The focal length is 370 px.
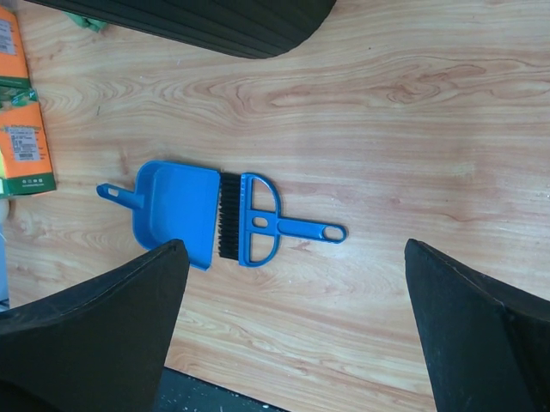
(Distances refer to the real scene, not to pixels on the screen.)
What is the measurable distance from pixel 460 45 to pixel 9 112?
0.595 meters

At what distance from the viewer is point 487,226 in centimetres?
30.9

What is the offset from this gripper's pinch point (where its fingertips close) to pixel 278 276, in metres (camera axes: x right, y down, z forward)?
(0.002, 0.063, 0.269)

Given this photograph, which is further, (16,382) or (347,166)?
(347,166)

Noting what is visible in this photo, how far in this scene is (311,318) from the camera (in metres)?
0.405

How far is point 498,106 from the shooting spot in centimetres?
29.4

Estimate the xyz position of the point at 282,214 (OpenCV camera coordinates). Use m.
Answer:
(0.009, 0.009, 0.407)

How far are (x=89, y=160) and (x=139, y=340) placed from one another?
1.674 ft

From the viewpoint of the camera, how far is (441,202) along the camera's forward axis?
1.068 feet

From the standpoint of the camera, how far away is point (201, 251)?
468 mm

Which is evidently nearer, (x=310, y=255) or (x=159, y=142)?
(x=310, y=255)

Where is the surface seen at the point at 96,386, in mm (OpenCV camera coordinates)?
(-40, 41, 85)

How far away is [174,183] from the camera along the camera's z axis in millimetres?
474

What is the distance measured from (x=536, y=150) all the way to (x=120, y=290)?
32.1 centimetres

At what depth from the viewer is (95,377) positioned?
85 mm

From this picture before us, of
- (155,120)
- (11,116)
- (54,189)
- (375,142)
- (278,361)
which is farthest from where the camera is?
(54,189)

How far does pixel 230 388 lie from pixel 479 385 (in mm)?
446

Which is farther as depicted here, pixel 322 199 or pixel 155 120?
pixel 155 120

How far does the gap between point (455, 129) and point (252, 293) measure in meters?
0.283

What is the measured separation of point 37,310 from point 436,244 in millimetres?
321

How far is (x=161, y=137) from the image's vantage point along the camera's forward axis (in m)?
0.478

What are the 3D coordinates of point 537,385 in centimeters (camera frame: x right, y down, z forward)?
(4.7, 3.2, 6.3)

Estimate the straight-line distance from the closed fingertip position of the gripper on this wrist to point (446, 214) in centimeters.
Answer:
23.3

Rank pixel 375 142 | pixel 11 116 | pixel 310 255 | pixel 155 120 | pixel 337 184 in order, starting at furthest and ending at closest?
pixel 11 116, pixel 155 120, pixel 310 255, pixel 337 184, pixel 375 142

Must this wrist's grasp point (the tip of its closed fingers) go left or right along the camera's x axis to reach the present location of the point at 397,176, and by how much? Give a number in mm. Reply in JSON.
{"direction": "right", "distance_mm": 113}

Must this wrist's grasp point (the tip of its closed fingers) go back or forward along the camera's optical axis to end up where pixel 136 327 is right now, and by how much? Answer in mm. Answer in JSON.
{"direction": "back", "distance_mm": 45}

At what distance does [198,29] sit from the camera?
27.5 cm
